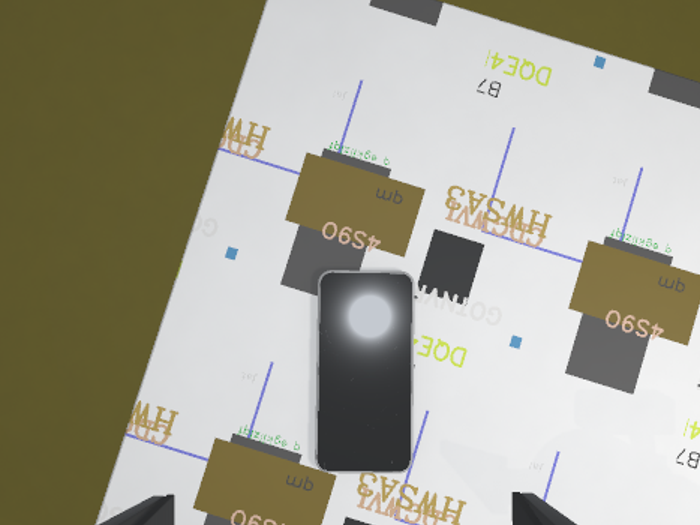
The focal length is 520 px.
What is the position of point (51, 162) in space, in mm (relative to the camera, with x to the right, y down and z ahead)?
(-748, -250, 1350)

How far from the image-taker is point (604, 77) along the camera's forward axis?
0.415m

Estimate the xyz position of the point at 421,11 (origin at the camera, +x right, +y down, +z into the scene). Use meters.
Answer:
(0.060, -0.206, 0.425)

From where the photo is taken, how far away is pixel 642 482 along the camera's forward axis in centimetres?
39.5

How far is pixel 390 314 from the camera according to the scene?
1.325 feet

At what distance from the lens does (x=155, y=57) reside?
135.3 centimetres

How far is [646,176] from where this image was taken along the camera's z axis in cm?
40.9

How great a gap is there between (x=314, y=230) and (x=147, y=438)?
21.1cm

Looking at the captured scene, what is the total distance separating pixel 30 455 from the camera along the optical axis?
131.0 centimetres

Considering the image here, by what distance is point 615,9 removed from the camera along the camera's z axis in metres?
1.307

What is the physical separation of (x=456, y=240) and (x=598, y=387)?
0.164 metres

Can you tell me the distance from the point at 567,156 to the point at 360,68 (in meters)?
0.183

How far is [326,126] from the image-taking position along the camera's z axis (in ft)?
1.387
